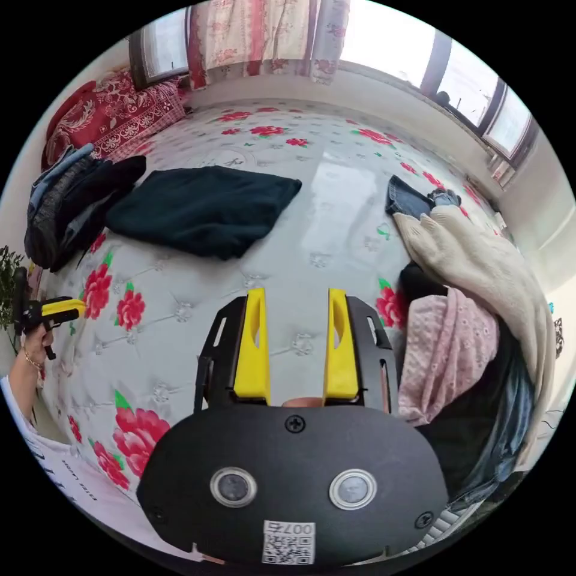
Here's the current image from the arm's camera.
Find which of the surface at (x=138, y=275) and the surface at (x=387, y=169) lies farther from the camera. -> the surface at (x=387, y=169)
In this picture, how far from the camera is the surface at (x=230, y=359)? -> 7.1cm
What depth would a depth sensor at the camera report for the surface at (x=195, y=283)? -> 23.1cm
Depth of the surface at (x=285, y=304) from the viewer? -> 22.7cm
